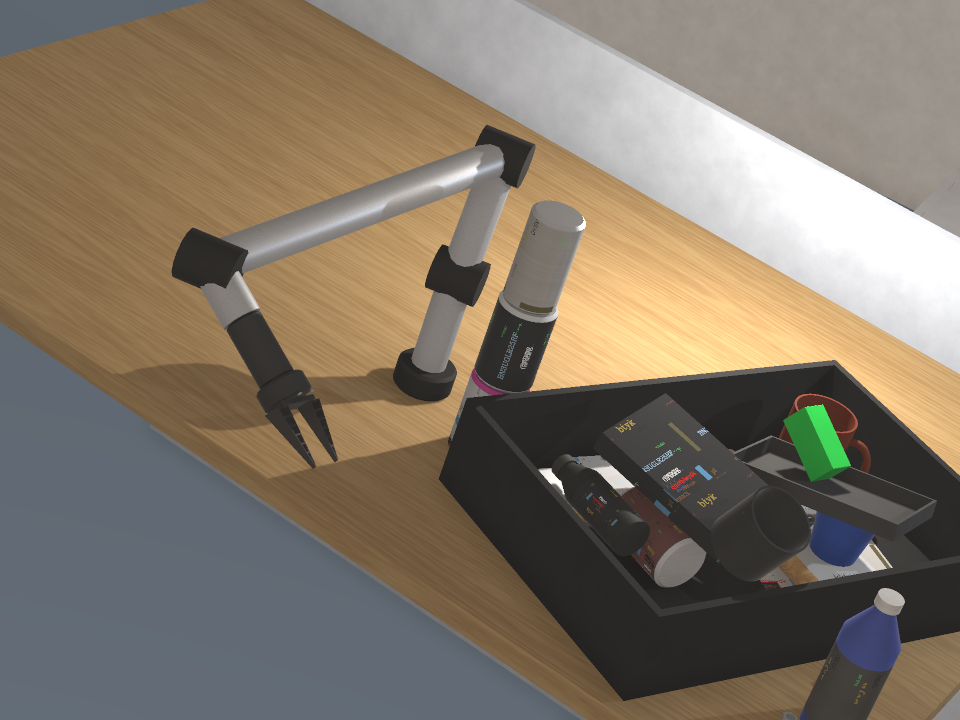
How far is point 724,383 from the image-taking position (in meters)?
2.938

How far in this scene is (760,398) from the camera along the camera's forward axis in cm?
299.9

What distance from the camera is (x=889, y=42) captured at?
19.985 feet

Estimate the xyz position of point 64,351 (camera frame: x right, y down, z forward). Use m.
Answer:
(-0.500, -0.010, 2.781)

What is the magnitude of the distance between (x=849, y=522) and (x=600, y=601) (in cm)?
37.3

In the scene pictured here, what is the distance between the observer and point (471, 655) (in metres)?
4.042

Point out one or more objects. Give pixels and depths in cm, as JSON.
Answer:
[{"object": "bottle", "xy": [601, 506], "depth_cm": 266.9}, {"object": "block", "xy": [817, 443], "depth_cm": 283.0}]

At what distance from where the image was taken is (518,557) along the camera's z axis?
8.682ft

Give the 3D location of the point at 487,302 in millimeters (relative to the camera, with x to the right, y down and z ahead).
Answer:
(10, -79, 3163)

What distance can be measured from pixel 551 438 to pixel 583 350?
1.096 feet

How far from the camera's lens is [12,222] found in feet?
9.761

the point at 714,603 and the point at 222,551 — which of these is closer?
the point at 714,603

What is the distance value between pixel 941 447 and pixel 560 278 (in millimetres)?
772

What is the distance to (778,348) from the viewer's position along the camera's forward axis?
3298 millimetres

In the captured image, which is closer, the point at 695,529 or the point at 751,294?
the point at 695,529

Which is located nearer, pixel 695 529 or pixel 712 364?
pixel 695 529

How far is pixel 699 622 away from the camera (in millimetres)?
2497

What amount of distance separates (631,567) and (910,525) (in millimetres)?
339
